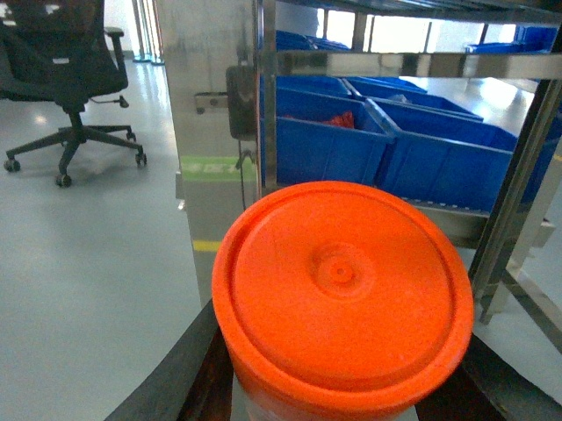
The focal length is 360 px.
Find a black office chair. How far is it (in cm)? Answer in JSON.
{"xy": [61, 79], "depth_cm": 143.9}
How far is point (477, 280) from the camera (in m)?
0.94
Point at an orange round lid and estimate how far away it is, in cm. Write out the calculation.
Position in the image: (342, 290)
Opposite edges: (212, 301), (472, 301)
Apparent size = 472 − 212 = 260 px
Real size ≈ 4.8 cm
Distance from the camera = focal length × real size ÷ apparent size = 360 × 4.8 ÷ 260 = 6.6 cm
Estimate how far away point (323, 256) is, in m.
0.07
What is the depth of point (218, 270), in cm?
6.8
